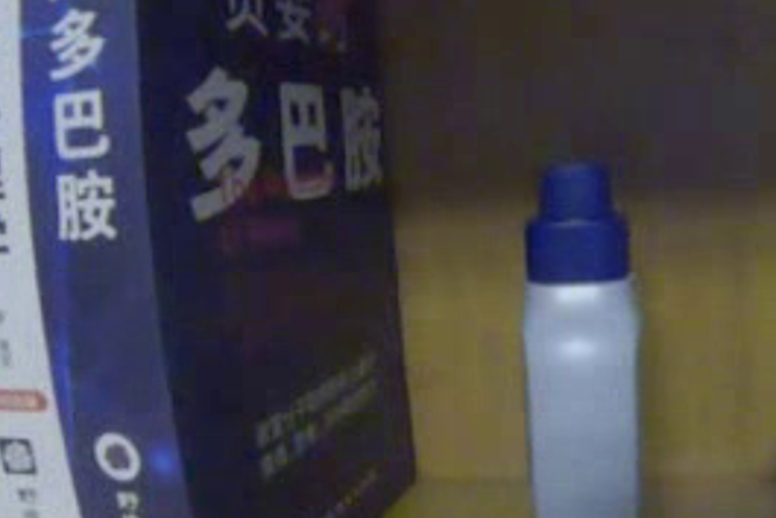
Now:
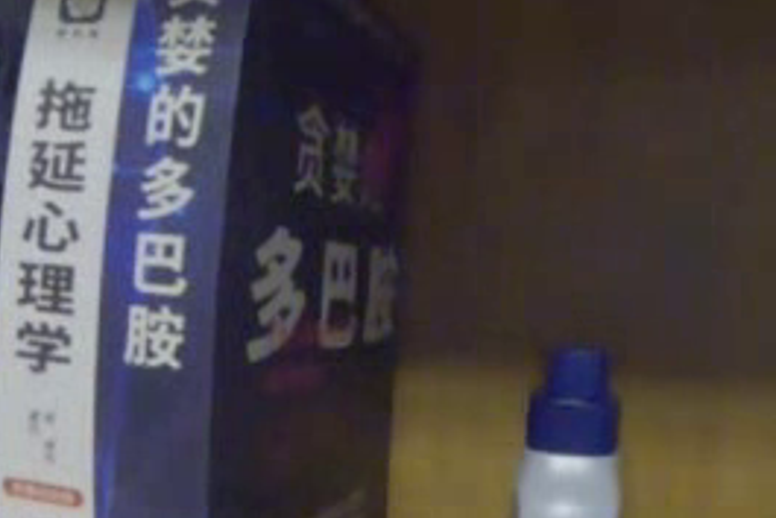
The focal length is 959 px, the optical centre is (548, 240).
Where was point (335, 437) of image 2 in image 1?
[325, 298]
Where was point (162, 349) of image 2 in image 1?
[95, 218]
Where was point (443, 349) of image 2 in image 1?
[439, 190]
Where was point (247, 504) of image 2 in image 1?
[217, 380]
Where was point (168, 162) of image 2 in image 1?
[74, 14]
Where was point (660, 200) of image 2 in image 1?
[650, 6]
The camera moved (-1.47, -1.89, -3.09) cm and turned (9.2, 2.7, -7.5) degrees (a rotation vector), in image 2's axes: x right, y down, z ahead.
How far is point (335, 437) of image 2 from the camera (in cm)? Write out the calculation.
Same point in image 1: (325, 298)
Lens distortion: too large to triangulate
Estimated depth ≈ 30.5 cm
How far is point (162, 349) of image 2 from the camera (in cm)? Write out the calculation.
Same point in image 1: (95, 218)
Lens distortion: too large to triangulate
Estimated depth ≈ 22.3 cm
